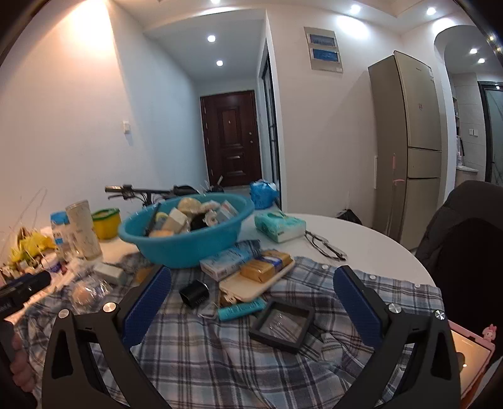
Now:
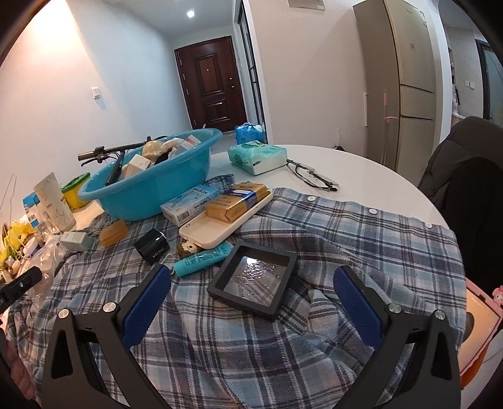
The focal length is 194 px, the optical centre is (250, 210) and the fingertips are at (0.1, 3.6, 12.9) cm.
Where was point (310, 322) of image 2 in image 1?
[322, 354]
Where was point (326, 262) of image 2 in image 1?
[335, 314]
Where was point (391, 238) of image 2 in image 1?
[385, 298]
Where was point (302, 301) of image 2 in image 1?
[317, 341]
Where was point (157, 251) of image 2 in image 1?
[199, 298]
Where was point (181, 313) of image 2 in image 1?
[226, 347]
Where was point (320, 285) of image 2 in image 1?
[330, 330]
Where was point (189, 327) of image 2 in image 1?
[234, 357]
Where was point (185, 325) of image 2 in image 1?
[230, 355]
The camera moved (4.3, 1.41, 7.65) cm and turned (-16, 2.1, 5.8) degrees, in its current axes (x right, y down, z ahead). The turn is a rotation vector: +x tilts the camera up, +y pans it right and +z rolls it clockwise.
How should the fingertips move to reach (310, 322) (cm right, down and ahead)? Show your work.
Same point in image 1: (322, 354)
Lens distortion: too large to triangulate
Estimated depth ≈ 13.6 cm
Right of the camera ≈ 5.0 cm
Down from the camera ≈ 9.4 cm
Offset = (right, down, depth) − fingertips = (5.0, 9.4, 13.6) − (0.1, 3.6, 12.9) = (4.9, 5.8, 0.7) cm
Between the fingers? no
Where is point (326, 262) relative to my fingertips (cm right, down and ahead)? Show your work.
Same point in image 1: (335, 314)
Lens distortion: too large to triangulate
Estimated depth ≈ 17.2 cm
Right of the camera ≈ 7.3 cm
Down from the camera ≈ 5.0 cm
Offset = (right, down, depth) − fingertips = (7.3, 5.0, 17.2) − (0.1, 3.6, 12.9) = (7.2, 1.4, 4.3) cm
Between the fingers? no
